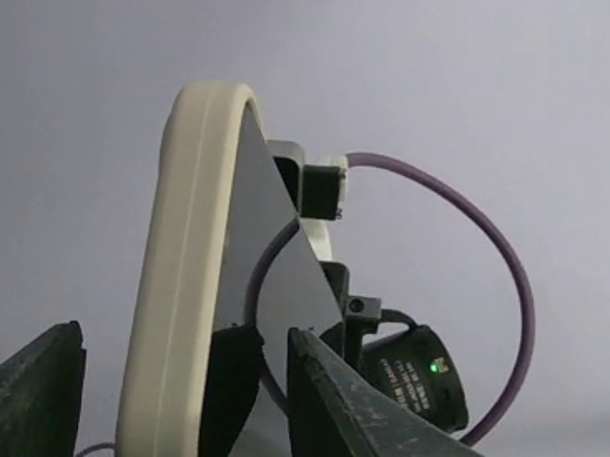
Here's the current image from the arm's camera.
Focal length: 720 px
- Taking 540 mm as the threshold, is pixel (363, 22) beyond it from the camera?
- Yes.
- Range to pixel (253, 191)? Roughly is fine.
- 133 mm.
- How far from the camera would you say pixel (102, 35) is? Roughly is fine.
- 843 mm.
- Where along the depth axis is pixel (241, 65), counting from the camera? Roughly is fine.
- 853 mm.
